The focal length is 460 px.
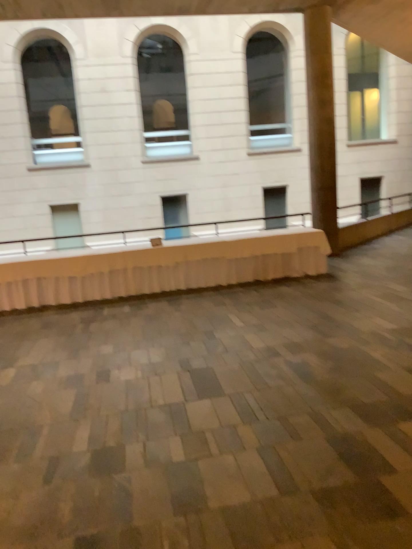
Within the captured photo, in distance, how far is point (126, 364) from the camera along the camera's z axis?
14.2ft

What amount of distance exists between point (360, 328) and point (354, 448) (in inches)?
90.3

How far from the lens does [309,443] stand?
275cm

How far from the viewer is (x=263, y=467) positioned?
2.55m

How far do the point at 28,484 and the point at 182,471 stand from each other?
878mm

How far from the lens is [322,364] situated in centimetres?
394

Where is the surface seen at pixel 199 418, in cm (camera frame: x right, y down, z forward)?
(-4, 105, 319)

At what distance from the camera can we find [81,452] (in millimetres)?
2877

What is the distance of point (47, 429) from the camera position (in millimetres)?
3232

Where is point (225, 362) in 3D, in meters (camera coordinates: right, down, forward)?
(0.19, 0.86, 4.19)

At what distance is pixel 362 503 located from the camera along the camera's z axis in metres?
2.19

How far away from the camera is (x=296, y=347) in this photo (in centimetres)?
442

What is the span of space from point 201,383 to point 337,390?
42.2 inches

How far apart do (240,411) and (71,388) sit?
1.55m

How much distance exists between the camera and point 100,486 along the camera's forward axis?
250 centimetres

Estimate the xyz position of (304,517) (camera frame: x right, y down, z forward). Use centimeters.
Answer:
(47, 117, 214)
